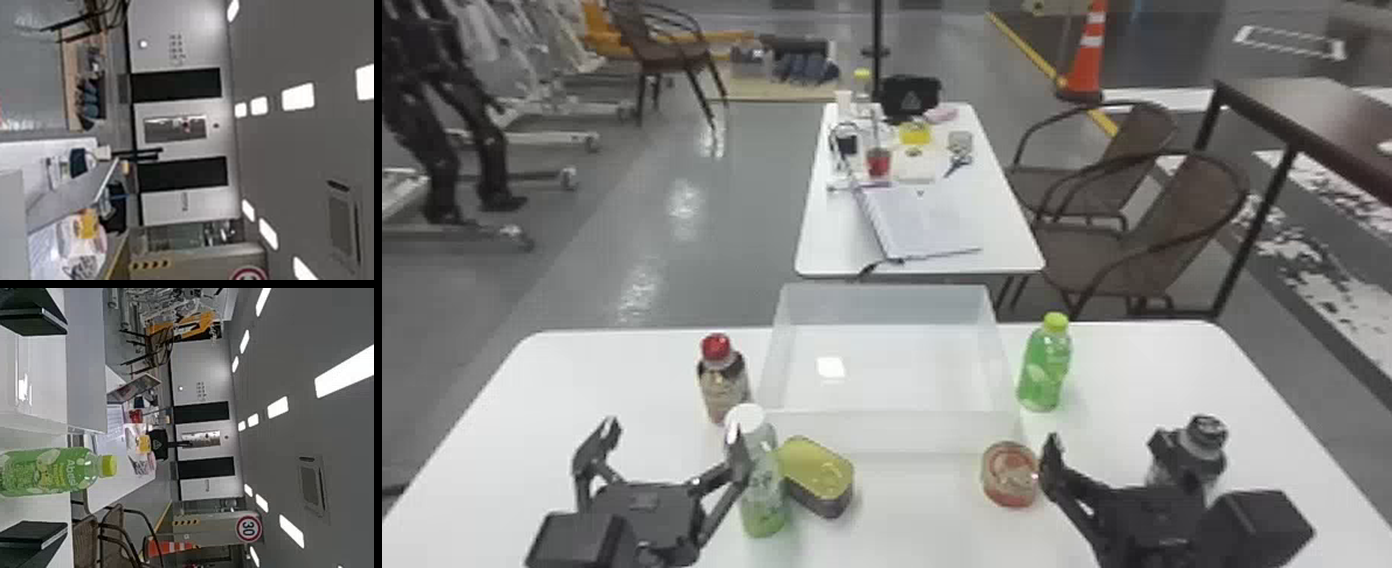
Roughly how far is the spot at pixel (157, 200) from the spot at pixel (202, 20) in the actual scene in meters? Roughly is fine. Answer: 3.7 m.
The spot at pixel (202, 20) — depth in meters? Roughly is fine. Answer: 8.1 m.
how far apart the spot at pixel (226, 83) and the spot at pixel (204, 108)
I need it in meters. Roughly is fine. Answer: 0.7 m.
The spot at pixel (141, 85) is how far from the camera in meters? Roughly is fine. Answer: 7.8 m.
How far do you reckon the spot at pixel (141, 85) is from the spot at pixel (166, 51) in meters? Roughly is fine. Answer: 0.8 m.
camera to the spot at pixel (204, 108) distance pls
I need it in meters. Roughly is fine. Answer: 8.0 m.
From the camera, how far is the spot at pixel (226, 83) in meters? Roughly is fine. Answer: 8.0 m.
